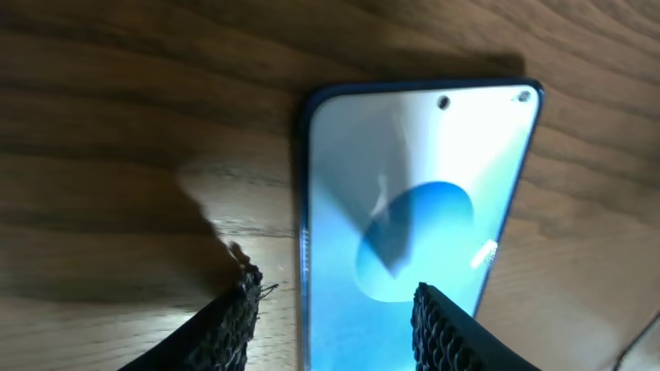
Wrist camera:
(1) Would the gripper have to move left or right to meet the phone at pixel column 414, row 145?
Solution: Right
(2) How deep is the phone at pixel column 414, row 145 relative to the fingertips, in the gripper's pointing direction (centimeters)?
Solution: 1.3cm
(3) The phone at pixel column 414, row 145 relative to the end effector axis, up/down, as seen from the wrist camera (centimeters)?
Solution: 4.3cm up
